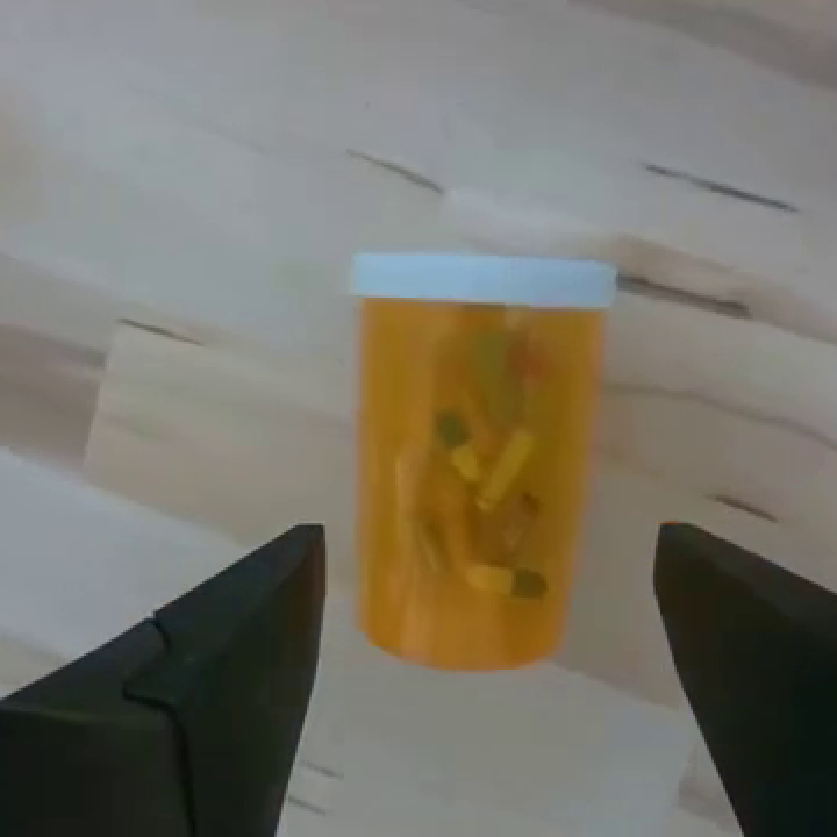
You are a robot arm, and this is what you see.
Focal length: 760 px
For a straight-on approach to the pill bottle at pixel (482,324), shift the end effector 0 cm left and 3 cm up.
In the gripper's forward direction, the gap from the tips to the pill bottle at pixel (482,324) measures 2 cm.
